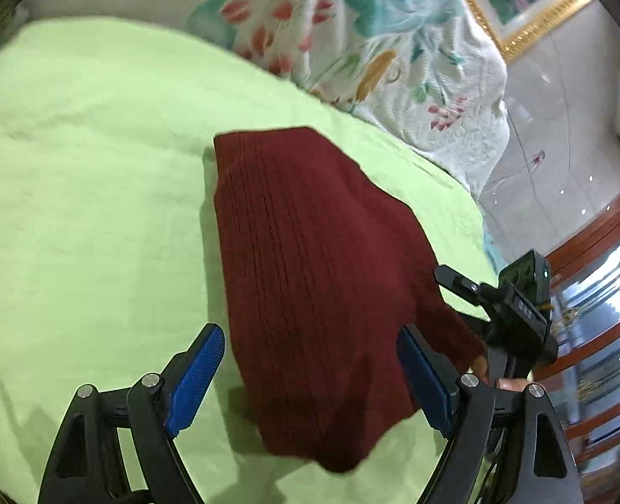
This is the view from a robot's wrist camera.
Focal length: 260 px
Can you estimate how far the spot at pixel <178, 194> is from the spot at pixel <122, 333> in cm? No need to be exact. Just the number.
12
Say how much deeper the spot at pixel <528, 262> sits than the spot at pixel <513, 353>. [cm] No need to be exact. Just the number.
3
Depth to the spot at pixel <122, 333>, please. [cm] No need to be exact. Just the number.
12
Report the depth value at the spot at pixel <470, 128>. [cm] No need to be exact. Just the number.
54
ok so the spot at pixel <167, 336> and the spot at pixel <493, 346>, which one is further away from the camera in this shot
spot at pixel <493, 346>
